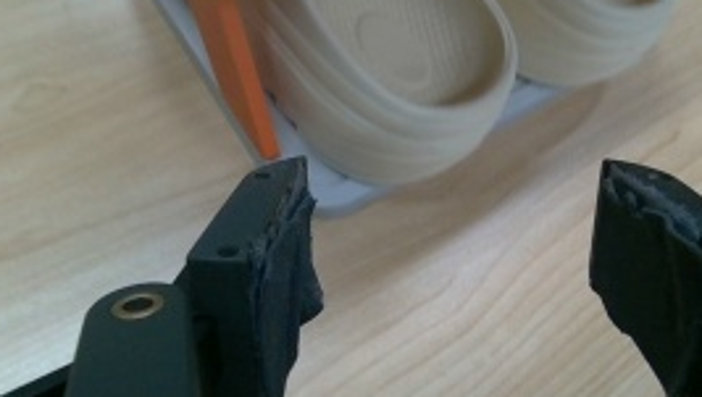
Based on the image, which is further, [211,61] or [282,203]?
[211,61]

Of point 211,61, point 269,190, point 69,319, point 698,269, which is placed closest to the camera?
point 698,269

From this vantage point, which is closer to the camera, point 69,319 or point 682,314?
point 682,314

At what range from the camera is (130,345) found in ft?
0.214

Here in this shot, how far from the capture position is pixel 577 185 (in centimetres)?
26.6

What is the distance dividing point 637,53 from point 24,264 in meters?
0.269

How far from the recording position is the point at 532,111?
28.0 centimetres

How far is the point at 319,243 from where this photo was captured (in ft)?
0.771

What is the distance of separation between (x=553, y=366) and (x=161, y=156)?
7.17 inches

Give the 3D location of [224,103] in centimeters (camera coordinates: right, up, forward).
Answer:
(-5.4, 4.1, 25.1)

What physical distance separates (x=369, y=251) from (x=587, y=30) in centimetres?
13.2

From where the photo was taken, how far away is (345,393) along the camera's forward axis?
21.2 cm

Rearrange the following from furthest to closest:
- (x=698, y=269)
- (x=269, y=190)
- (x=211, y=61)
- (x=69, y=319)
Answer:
(x=211, y=61), (x=69, y=319), (x=269, y=190), (x=698, y=269)

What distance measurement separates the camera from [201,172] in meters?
0.240

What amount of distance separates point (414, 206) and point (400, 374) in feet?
0.235

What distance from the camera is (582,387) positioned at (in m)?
0.226

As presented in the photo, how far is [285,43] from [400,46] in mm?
49

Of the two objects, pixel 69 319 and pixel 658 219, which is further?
pixel 69 319

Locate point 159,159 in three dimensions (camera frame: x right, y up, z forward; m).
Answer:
(-0.078, 0.016, 0.240)

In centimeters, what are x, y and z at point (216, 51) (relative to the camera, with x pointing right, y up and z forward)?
(-5.0, 5.5, 21.9)

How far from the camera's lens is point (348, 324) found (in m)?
0.223

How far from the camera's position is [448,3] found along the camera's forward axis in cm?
23.7
